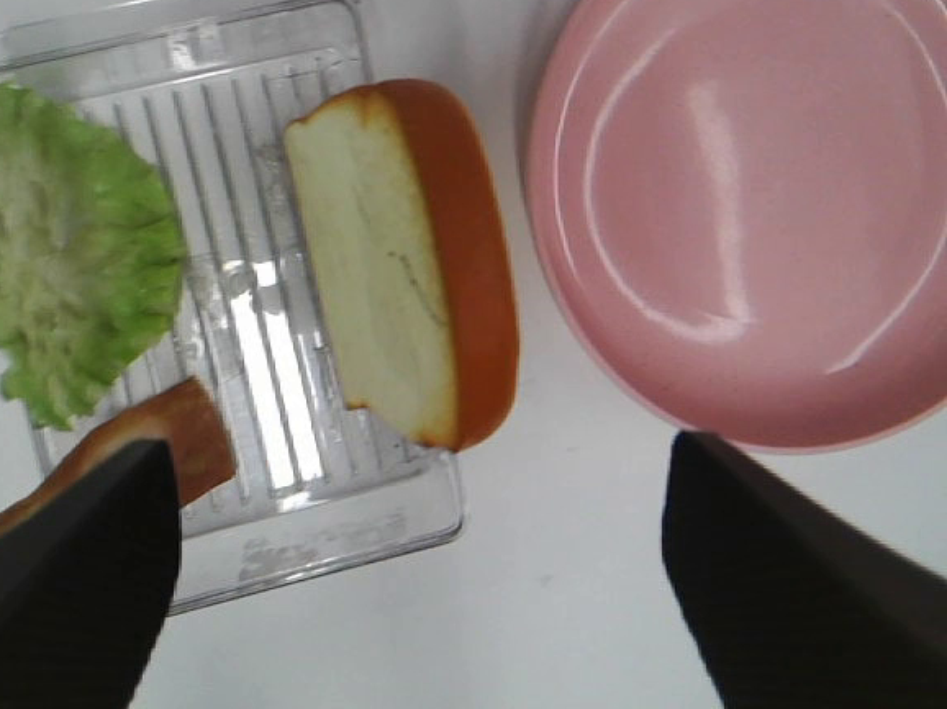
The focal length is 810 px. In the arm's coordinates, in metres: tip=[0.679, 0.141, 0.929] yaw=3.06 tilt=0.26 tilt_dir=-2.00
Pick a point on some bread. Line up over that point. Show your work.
Bread: at (400, 284)
Spot straight below the gripper: (375, 342)
Gap right in the image: about 0.004 m
Gap up in the image: about 0.020 m
Image right, in the arm's axes = (cos(yaw), sin(yaw)) = (cos(3.06), sin(3.06)) = (-0.997, 0.082)
Image up, in the arm's axes = (-sin(yaw), cos(yaw)) = (-0.082, -0.997)
Move = gap right * image right + gap up * image up = 0.004 * (-0.997, 0.082) + 0.020 * (-0.082, -0.997) = (-0.006, -0.020) m
Target = tip + move = (0.679, 0.141) + (-0.006, -0.020) = (0.673, 0.121) m
Distance to move = sqrt((-0.006)^2 + (-0.020)^2) = 0.021 m
Lined up to begin with (within 0.02 m)? 0.021 >= 0.02, so no
